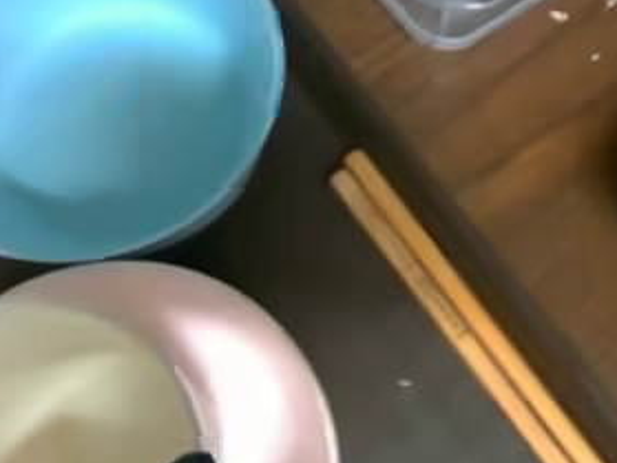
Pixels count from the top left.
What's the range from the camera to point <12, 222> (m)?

0.234

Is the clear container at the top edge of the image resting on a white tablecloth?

No, on a brown wood-grain surface.

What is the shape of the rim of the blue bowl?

The rim of the blue bowl is round.

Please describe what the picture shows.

The picture shows a blue bowl, a pale pink dish with a cream-coloured item in it, and a pair of wooden chopsticks on a dark surface, with a brown wood-grain surface and part of a clear plastic container beside it.

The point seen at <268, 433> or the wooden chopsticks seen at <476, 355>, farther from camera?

wooden chopsticks

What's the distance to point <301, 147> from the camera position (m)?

0.263

